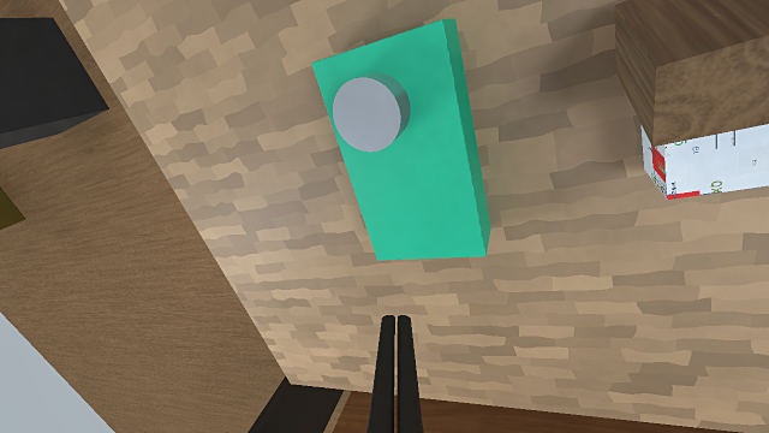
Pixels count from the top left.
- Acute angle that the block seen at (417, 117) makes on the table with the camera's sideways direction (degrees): 73
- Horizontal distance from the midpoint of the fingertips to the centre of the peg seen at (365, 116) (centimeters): 7.7
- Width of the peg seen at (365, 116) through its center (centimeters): 4.8
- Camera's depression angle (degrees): 54
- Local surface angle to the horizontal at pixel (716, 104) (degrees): 19
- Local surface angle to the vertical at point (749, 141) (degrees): 90
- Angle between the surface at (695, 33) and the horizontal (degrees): 71
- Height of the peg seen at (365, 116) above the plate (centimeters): 2.3
